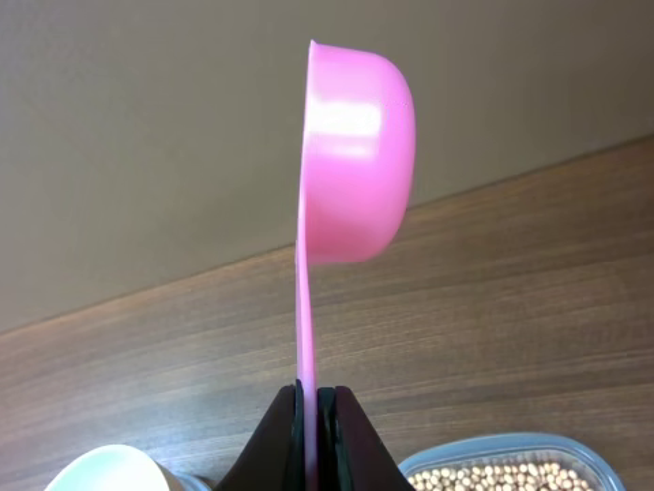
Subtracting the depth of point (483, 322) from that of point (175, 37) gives -8.2 centimeters.
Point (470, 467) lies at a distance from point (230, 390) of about 27.7 centimeters.
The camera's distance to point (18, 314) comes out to 67.5 centimeters.
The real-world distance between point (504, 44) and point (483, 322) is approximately 25.8 centimeters.
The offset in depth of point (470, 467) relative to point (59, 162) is -11.9 centimeters.
